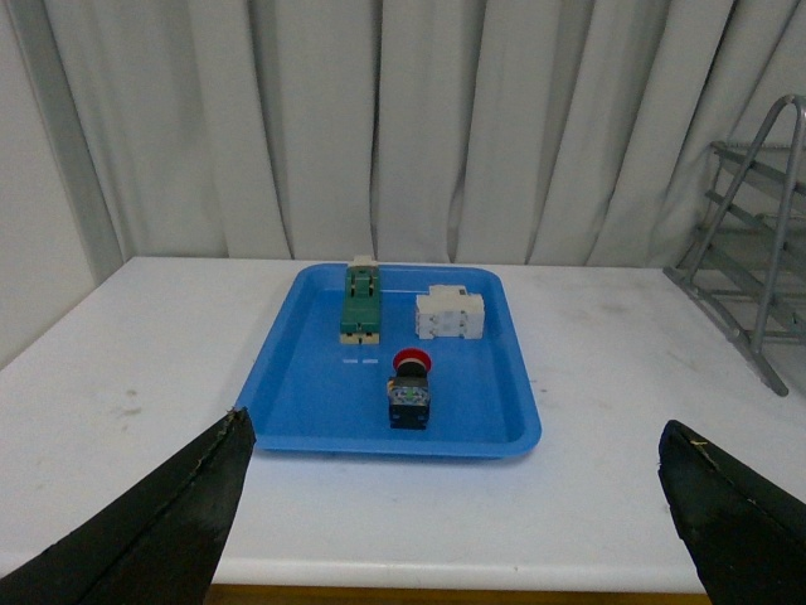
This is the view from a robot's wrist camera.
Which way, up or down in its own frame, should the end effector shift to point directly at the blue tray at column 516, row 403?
Down
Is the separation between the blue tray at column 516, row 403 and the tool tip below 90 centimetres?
Yes
